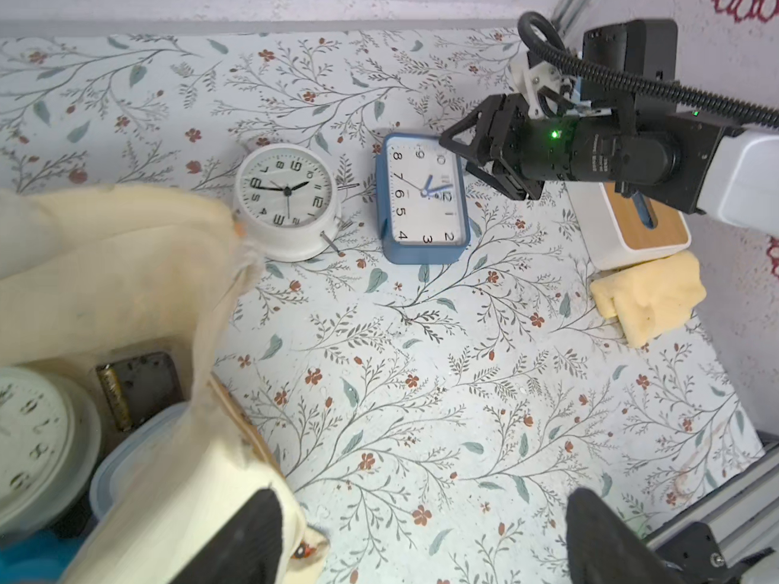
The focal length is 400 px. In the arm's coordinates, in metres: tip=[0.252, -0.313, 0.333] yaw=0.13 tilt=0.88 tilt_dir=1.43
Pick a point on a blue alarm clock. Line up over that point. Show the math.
Blue alarm clock: at (424, 193)
Going straight down, the gripper lands at: (327, 462)
Gap right in the picture ~ 0.083 m
Gap up in the picture ~ 0.274 m
Picture right, in the arm's axes = (cos(yaw), sin(yaw)) = (cos(0.13), sin(0.13)) = (0.992, 0.130)
Picture up, in the arm's axes = (-sin(yaw), cos(yaw)) = (-0.130, 0.992)
Move = gap right * picture right + gap up * picture up = 0.083 * (0.992, 0.130) + 0.274 * (-0.130, 0.992) = (0.047, 0.283) m
New position = tip + move = (0.252, -0.313) + (0.047, 0.283) = (0.299, -0.030) m
Distance to move = sqrt(0.047**2 + 0.283**2) = 0.287 m
Lined up before the move (within 0.02 m)? 0.287 >= 0.02, so no
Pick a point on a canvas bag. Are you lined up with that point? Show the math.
Canvas bag: at (72, 276)
Going straight down, the gripper lands at: (327, 462)
Gap right in the picture ~ -0.168 m
Gap up in the picture ~ 0.102 m
Picture right, in the arm's axes = (cos(yaw), sin(yaw)) = (cos(0.13), sin(0.13)) = (0.992, 0.130)
Picture up, in the arm's axes = (-sin(yaw), cos(yaw)) = (-0.130, 0.992)
Move = gap right * picture right + gap up * picture up = -0.168 * (0.992, 0.130) + 0.102 * (-0.130, 0.992) = (-0.180, 0.079) m
New position = tip + move = (0.252, -0.313) + (-0.180, 0.079) = (0.072, -0.234) m
Distance to move = sqrt((-0.180)**2 + 0.079**2) = 0.197 m
Lined up (within 0.02 m)? 0.197 >= 0.02, so no
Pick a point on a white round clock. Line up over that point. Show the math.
White round clock: at (286, 190)
Going straight down, the gripper lands at: (327, 462)
Gap right in the picture ~ -0.066 m
Gap up in the picture ~ 0.244 m
Picture right, in the arm's axes = (cos(yaw), sin(yaw)) = (cos(0.13), sin(0.13)) = (0.992, 0.130)
Picture up, in the arm's axes = (-sin(yaw), cos(yaw)) = (-0.130, 0.992)
Move = gap right * picture right + gap up * picture up = -0.066 * (0.992, 0.130) + 0.244 * (-0.130, 0.992) = (-0.097, 0.233) m
New position = tip + move = (0.252, -0.313) + (-0.097, 0.233) = (0.155, -0.080) m
Distance to move = sqrt((-0.097)**2 + 0.233**2) = 0.252 m
Lined up before the move (within 0.02 m)? 0.252 >= 0.02, so no
